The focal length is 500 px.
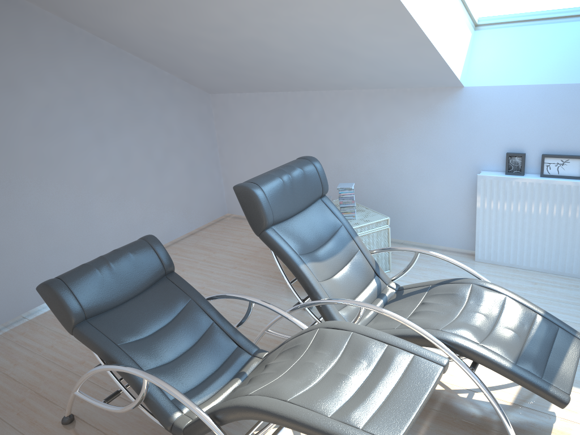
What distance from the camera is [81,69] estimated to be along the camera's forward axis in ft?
14.6

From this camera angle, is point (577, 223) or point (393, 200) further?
point (393, 200)

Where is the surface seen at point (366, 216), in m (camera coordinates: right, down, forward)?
(0.66, -0.01, 4.35)

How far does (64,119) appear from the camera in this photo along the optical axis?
4.39m

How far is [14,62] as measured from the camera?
13.1 ft

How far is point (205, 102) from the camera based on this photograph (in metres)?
5.73

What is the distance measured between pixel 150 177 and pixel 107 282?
257cm

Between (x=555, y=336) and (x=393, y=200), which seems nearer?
(x=555, y=336)

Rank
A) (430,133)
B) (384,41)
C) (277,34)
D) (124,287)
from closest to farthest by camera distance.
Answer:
(124,287), (384,41), (277,34), (430,133)

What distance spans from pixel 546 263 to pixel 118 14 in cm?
398

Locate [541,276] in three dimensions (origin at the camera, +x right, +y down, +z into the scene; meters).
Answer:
(2.05, 0.48, 4.09)

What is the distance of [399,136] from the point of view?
15.1 feet

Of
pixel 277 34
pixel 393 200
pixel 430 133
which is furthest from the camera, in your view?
pixel 393 200

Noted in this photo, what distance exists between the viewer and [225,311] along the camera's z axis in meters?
4.07

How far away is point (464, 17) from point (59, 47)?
334cm

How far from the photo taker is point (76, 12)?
13.3ft

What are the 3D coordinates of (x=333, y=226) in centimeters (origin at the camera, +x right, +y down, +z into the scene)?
(29, 6, 334)

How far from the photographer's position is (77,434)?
2.91 m

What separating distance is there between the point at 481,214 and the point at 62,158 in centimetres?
367

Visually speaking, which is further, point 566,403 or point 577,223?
point 577,223

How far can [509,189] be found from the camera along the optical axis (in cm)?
408

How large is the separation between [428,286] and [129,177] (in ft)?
10.5

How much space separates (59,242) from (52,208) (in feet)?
1.05
